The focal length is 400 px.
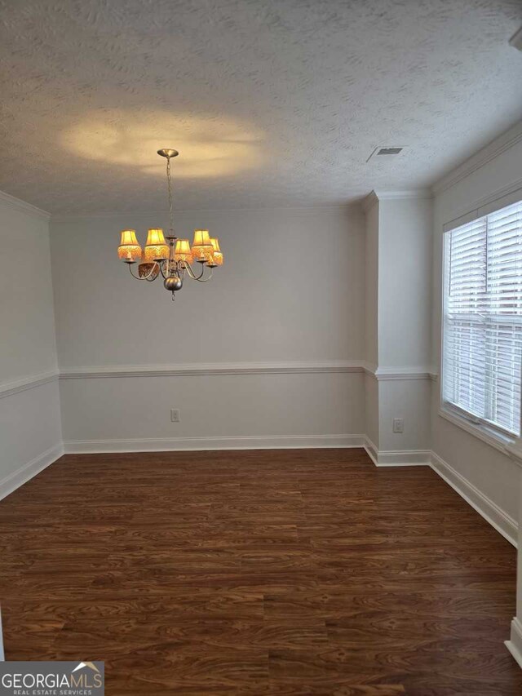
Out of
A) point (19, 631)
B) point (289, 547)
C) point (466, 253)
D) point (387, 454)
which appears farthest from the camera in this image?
point (387, 454)

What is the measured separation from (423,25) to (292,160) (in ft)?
4.61

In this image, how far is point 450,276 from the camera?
3438mm

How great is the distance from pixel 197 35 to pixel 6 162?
197cm

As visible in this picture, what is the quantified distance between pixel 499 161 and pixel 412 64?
128 cm

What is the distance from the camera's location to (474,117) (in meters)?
2.26

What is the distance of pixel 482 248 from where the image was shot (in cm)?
292

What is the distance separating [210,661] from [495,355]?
8.17 feet

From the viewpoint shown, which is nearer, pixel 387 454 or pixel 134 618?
pixel 134 618

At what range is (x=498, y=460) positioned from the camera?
272 cm

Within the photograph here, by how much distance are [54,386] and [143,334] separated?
3.58 feet

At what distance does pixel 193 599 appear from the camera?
2.13 metres

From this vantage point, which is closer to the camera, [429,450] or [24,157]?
[24,157]

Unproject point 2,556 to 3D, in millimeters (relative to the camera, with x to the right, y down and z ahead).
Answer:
(-1652, 1327, 2559)

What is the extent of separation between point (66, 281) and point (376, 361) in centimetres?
335

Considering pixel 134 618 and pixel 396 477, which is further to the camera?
pixel 396 477

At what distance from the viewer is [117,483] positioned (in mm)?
3629

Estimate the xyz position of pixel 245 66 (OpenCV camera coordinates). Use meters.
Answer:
(-0.07, -1.21, 1.73)

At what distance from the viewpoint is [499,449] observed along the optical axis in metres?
2.68

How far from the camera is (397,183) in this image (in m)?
3.46

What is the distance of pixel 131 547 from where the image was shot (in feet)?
8.59

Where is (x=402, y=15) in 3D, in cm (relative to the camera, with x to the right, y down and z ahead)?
(51, -120, 145)

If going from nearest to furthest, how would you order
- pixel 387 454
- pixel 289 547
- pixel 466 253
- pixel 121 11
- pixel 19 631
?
1. pixel 121 11
2. pixel 19 631
3. pixel 289 547
4. pixel 466 253
5. pixel 387 454
